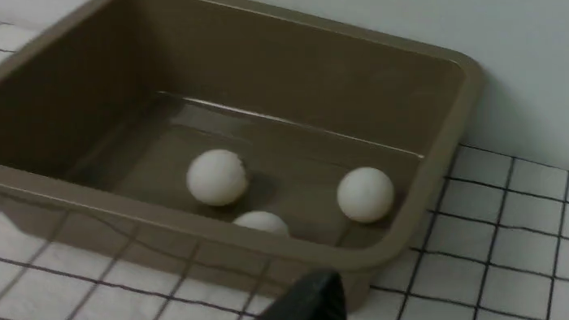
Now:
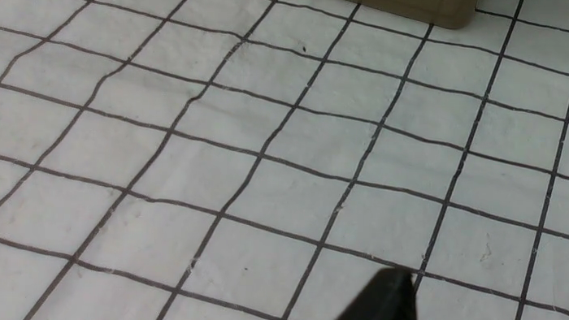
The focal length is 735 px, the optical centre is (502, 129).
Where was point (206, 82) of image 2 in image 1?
out of view
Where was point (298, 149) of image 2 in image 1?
out of view
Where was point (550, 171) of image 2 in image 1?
out of view
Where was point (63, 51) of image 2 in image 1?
out of view
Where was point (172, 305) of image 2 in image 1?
out of view
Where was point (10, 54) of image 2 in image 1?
out of view
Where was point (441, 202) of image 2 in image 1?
out of view
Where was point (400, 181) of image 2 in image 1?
out of view
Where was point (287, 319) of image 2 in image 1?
out of view
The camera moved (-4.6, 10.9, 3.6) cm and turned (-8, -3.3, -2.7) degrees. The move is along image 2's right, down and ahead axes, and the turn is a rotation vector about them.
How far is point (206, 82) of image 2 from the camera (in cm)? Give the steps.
Same point in image 1: out of view, so can't triangulate
Estimated depth ≈ 39.9 cm
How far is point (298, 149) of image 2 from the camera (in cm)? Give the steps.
Same point in image 1: out of view, so can't triangulate
Estimated depth ≈ 37.4 cm
